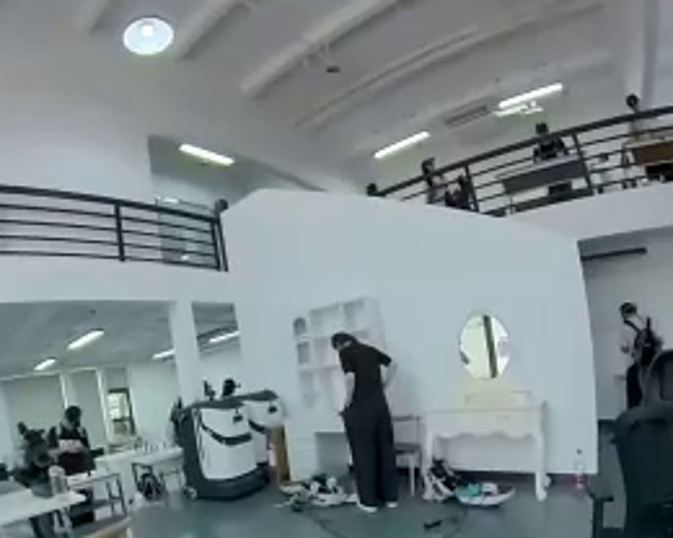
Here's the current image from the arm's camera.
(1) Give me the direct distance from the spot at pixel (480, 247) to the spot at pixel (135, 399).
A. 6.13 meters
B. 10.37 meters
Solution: A.
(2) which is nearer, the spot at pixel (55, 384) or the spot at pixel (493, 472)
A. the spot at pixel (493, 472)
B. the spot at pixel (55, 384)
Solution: A.
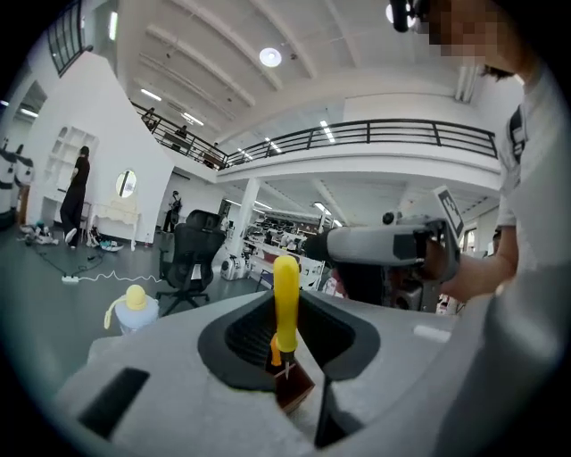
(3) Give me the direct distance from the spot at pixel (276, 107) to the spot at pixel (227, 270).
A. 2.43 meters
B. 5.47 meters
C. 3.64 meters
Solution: B.
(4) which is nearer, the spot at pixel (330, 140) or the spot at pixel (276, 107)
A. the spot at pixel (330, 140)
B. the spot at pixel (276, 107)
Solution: A.
